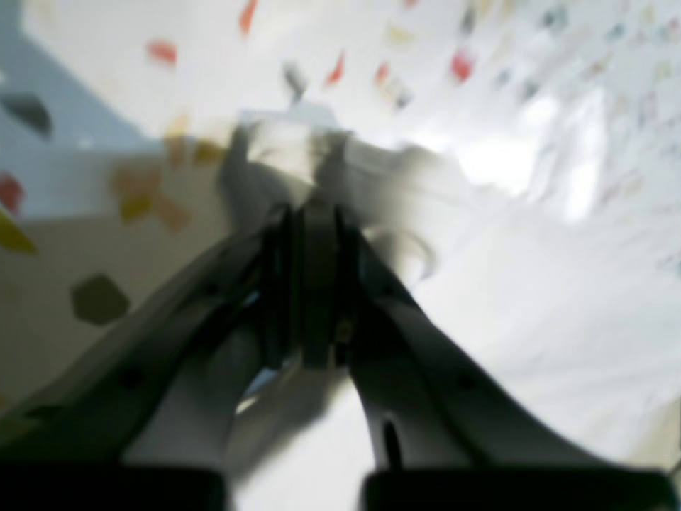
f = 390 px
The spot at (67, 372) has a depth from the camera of 0.106 meters.
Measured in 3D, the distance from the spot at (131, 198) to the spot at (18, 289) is 0.039 meters.
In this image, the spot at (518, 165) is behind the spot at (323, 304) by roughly 0.103 meters.
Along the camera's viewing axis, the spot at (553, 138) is 0.210 meters out.
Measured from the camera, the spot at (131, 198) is 0.110 meters away.
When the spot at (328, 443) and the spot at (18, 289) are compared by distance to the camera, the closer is the spot at (18, 289).
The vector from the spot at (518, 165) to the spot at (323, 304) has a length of 0.149 meters.
